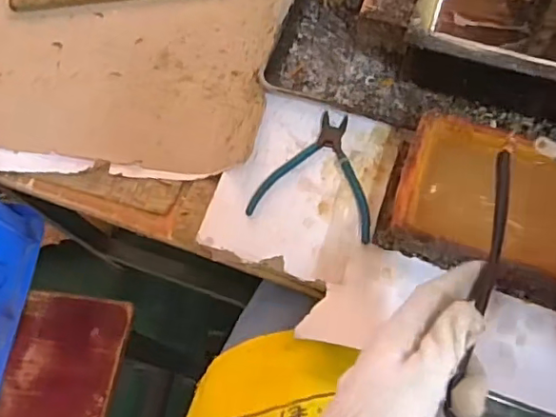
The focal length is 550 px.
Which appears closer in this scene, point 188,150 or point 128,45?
point 188,150

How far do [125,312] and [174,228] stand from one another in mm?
137

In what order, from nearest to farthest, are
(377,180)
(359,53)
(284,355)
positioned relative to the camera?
1. (284,355)
2. (377,180)
3. (359,53)

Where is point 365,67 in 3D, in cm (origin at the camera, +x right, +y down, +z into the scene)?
(10.3, -16.7, 63.4)

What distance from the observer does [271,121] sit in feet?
2.021

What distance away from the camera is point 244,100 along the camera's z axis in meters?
0.657

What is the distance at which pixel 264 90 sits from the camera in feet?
2.041

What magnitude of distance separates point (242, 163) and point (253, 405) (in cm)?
24.2

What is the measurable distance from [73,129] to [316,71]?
0.302 m

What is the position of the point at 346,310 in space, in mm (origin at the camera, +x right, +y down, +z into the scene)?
(65, 96, 526)

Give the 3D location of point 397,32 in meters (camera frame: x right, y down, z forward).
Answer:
(0.130, -0.191, 0.582)

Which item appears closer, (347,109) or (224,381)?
(224,381)

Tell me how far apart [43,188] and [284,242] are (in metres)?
0.292

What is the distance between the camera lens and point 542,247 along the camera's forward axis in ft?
1.650

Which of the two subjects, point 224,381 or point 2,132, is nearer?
point 224,381

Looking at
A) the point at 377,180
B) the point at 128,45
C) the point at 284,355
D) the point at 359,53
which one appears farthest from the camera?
the point at 128,45

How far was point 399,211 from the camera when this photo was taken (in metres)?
0.495

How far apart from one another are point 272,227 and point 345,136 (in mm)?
130

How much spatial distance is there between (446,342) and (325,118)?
0.340m

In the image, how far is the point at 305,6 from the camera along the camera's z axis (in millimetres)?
667

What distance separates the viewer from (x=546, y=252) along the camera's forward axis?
49.8cm

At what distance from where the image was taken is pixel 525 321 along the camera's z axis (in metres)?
0.513

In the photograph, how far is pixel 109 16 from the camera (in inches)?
28.85
